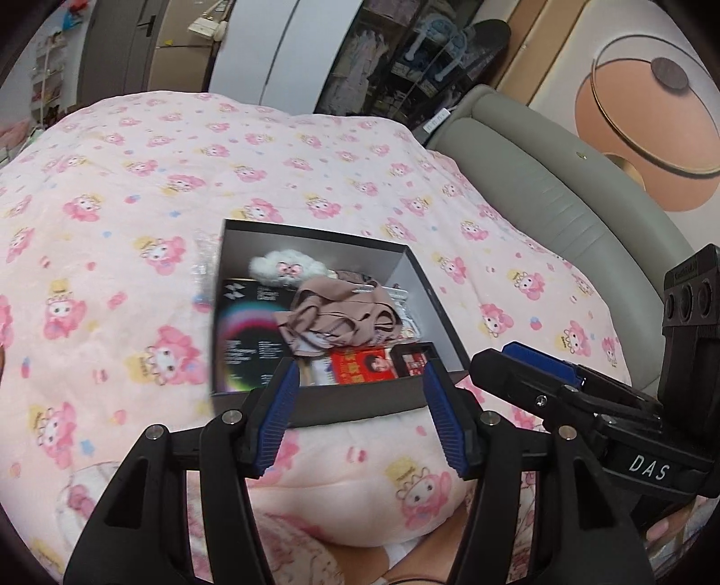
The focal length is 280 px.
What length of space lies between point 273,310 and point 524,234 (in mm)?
824

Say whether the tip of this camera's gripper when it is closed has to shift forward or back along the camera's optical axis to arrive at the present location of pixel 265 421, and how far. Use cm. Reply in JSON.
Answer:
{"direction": "back", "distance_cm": 5.5}

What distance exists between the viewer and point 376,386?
25.8 cm

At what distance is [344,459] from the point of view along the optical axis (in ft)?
0.897

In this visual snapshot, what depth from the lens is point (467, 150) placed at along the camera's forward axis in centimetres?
111.7

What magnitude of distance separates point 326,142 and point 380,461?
97.7 cm

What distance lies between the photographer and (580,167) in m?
0.680

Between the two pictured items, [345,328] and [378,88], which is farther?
[378,88]

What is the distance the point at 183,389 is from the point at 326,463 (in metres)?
0.183

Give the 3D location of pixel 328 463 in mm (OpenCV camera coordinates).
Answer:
(-33, 189, 265)

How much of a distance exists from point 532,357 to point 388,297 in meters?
0.265

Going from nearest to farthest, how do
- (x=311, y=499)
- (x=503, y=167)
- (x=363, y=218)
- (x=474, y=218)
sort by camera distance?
(x=311, y=499), (x=363, y=218), (x=474, y=218), (x=503, y=167)

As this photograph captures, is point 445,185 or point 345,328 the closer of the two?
point 345,328

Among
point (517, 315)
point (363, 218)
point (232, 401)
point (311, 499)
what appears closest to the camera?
point (232, 401)

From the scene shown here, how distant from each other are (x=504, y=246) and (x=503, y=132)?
796 mm

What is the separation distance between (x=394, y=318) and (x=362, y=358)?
0.255ft

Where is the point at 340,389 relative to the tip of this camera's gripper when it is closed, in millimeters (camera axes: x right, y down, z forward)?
(-16, 53, 111)

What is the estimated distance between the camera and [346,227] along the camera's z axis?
0.587m

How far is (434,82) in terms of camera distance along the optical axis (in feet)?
5.270

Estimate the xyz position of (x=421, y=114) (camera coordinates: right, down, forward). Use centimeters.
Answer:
(50.3, -143.1, 183.4)

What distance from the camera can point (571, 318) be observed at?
480 millimetres

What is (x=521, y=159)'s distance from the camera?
90.9 cm

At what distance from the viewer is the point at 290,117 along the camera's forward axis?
3.154 ft

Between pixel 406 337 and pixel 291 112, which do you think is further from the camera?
pixel 291 112

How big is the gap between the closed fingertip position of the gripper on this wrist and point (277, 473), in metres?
0.209

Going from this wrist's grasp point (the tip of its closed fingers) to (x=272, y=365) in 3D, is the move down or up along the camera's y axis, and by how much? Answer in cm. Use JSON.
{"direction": "down", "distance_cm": 4.5}

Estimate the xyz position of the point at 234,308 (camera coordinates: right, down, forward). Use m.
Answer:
(-0.154, 0.019, 0.320)
